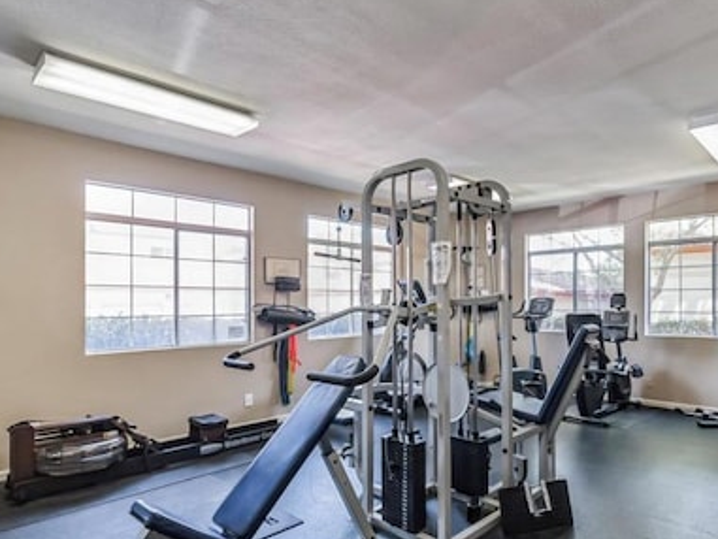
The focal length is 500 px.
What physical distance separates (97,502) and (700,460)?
459 centimetres

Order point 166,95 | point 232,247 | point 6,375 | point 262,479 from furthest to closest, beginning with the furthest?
point 232,247 → point 6,375 → point 166,95 → point 262,479

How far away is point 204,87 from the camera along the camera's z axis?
352 cm

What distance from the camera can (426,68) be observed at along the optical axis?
2971 millimetres

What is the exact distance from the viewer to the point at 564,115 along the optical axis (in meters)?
3.53

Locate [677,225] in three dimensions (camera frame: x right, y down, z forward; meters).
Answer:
(3.91, -0.56, 5.53)

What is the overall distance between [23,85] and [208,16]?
175 cm

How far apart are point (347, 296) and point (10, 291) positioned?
331cm

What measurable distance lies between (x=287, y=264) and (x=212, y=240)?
0.80m

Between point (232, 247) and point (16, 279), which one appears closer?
point (16, 279)

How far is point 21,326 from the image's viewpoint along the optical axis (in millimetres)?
4341

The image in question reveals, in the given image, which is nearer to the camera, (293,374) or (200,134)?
(200,134)

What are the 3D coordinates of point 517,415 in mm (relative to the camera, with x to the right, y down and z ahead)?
(1084, 996, 3160)

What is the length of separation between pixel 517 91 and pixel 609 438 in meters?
3.35

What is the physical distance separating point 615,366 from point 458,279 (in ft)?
10.9

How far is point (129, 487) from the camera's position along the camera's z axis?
3.94 metres

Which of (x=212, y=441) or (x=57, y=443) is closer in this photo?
(x=57, y=443)

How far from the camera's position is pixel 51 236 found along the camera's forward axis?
452cm

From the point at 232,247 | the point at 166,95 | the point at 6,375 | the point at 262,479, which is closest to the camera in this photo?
the point at 262,479

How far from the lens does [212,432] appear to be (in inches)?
185

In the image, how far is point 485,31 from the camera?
2525mm

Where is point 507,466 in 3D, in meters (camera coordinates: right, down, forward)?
(0.93, 1.22, 2.86)

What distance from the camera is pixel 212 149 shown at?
491 cm
